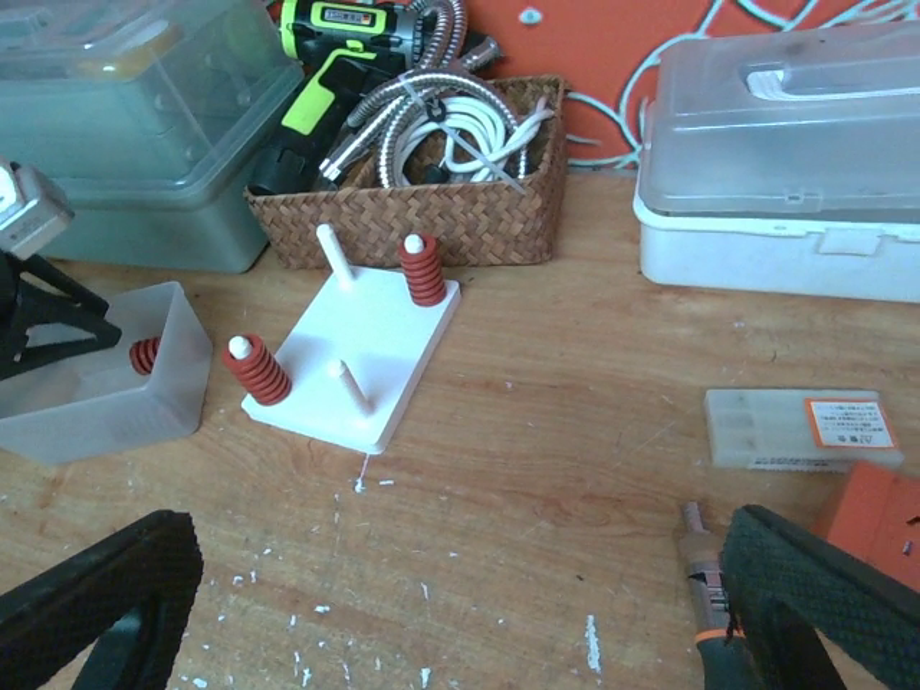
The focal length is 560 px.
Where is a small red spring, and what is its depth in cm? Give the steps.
Pixel: (260, 374)
Edge pixels: (241, 383), (274, 358)
Size in pixels = √((274 − 241)² + (383 − 358)²) = 41 px
Real size ≈ 2.9 cm
Distance = focal length × real size ÷ size in pixels = 560 × 2.9 ÷ 41 = 39.6 cm
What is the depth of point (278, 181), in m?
0.467
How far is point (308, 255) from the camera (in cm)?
50.9
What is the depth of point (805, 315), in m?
0.399
